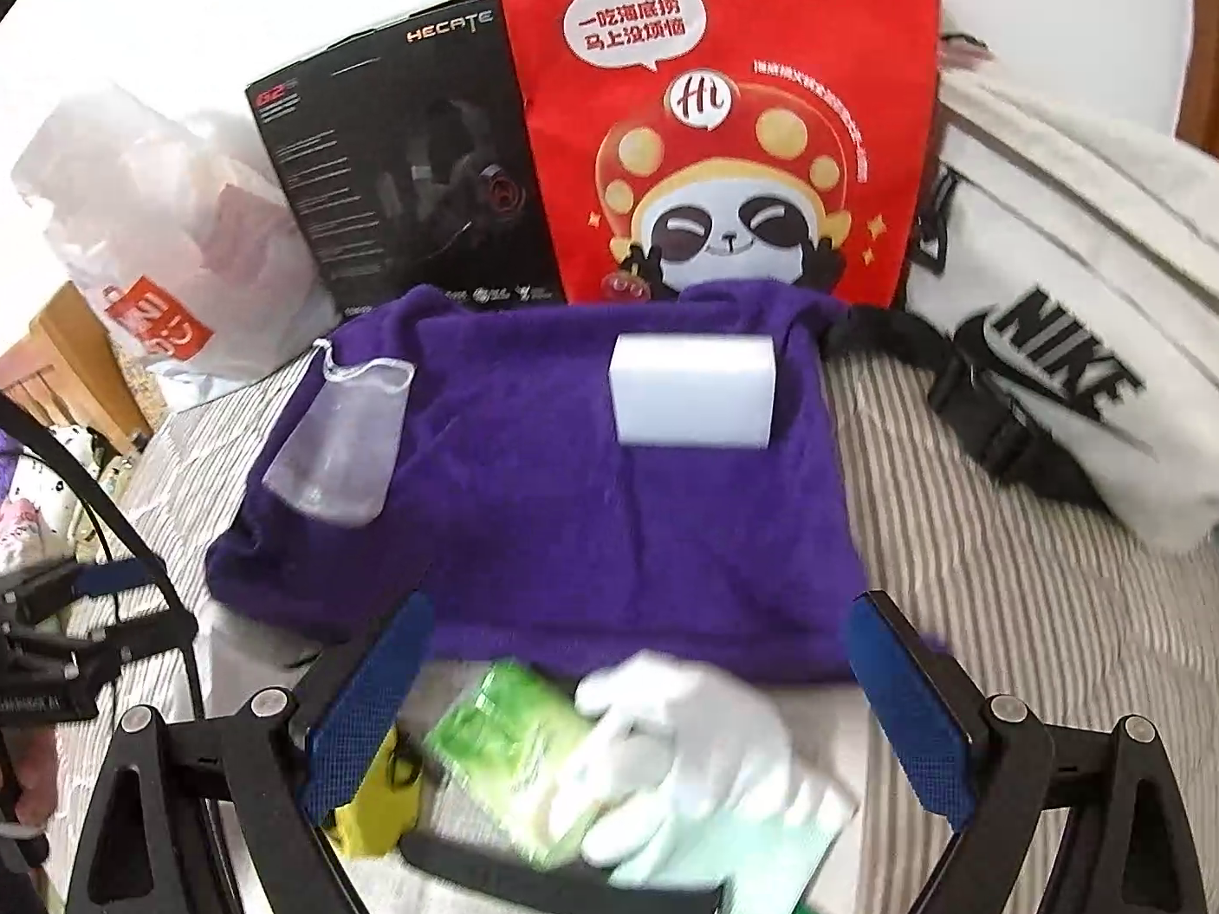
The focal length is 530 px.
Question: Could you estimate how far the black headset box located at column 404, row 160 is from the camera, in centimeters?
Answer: Roughly 29.0 centimeters.

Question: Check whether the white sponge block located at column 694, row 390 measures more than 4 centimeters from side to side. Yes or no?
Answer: yes

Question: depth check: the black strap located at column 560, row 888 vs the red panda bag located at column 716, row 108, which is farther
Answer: Farther: the red panda bag

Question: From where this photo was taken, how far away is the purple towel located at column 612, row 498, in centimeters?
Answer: It's 26.7 centimeters away.

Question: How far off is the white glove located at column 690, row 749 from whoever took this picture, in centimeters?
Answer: It's about 14.5 centimeters away.

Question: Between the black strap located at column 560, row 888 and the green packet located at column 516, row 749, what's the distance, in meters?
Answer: About 0.061 meters, straight-line.

